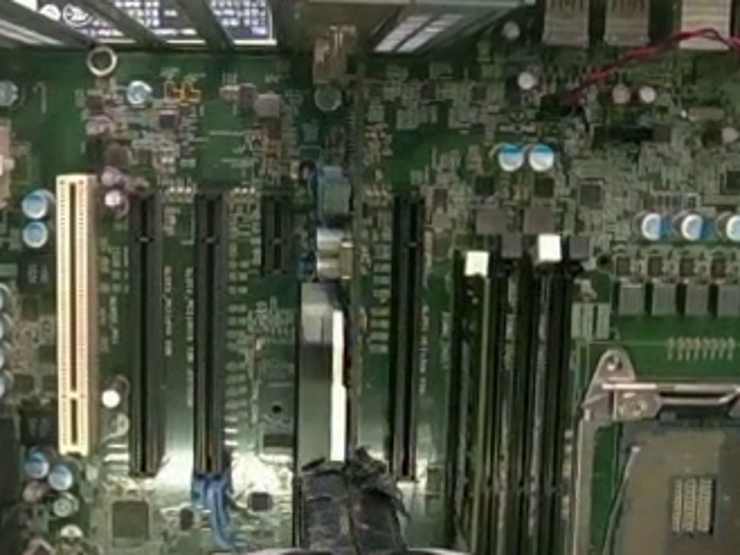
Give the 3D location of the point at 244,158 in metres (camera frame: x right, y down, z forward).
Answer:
(-0.039, -0.037, 0.271)

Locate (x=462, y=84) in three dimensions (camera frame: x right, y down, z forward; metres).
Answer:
(0.028, -0.060, 0.273)

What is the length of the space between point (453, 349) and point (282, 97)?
0.096m

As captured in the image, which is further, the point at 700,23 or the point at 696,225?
the point at 696,225

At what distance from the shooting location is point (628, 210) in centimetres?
28.4

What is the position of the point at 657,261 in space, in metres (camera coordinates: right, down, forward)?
(0.090, -0.005, 0.286)

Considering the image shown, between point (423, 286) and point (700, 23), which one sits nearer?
point (700, 23)

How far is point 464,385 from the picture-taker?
28.7cm

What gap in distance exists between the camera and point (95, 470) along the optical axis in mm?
281

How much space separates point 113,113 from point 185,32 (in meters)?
0.051

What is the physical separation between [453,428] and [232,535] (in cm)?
7.9

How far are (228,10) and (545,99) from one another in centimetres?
12.1

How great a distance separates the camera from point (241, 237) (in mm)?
274

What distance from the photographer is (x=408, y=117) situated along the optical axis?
27.3cm

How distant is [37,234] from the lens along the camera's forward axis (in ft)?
0.860

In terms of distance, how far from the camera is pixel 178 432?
0.282 meters

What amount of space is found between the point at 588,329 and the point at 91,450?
0.525ft

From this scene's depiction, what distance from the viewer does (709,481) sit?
0.299 metres

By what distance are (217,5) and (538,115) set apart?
0.416 ft

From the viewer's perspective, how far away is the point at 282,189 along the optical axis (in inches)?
10.77
